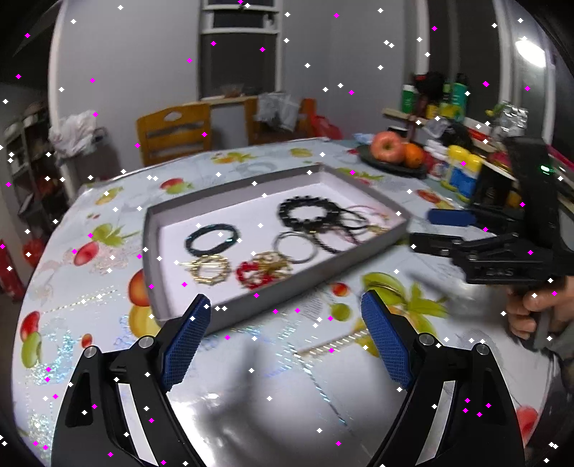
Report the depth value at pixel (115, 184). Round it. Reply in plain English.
Pixel (115, 184) sits about 41 cm away.
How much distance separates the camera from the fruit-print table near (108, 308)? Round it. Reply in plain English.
Depth: 16 cm.
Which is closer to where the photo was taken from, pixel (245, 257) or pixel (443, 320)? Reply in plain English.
Pixel (443, 320), I think.
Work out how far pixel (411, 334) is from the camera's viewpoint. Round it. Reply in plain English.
7 cm, roughly.
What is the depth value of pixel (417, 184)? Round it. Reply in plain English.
I'd estimate 43 cm.
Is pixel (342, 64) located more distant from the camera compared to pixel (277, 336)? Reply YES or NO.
YES.
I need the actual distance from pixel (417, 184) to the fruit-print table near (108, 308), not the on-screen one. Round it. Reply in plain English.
approx 58 cm
